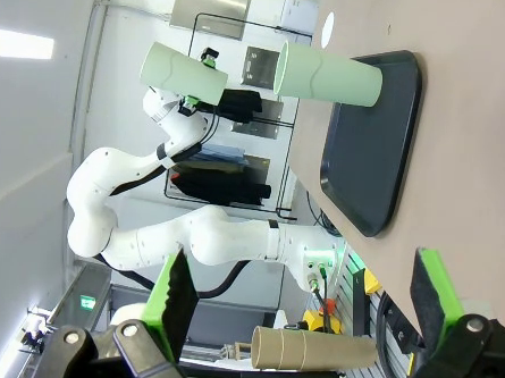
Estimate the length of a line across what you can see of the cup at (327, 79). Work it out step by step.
True span ≈ 7.1 cm
Edge pixels: (324, 100), (332, 54)
Span in pixels = sqrt((332 - 324)^2 + (100 - 54)^2) = 47 px
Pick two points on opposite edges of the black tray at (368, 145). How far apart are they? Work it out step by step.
True span ≈ 26.7 cm
Edge pixels: (349, 220), (391, 52)
Span in pixels = sqrt((391 - 349)^2 + (220 - 52)^2) = 173 px
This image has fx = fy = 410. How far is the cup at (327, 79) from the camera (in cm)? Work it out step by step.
Depth = focal length * true span / span in pixels = 410 * 7.1 / 47 = 61.9 cm
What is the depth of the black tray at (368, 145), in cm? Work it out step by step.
Depth = focal length * true span / span in pixels = 410 * 26.7 / 173 = 63.3 cm
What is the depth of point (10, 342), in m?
2.648
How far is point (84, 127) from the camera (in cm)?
406.1
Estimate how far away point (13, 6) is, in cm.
224.6
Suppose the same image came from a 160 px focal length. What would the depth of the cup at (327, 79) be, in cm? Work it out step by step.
Depth = focal length * true span / span in pixels = 160 * 7.1 / 47 = 24.2 cm
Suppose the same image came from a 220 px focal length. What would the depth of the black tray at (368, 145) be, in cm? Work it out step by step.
Depth = focal length * true span / span in pixels = 220 * 26.7 / 173 = 34.0 cm
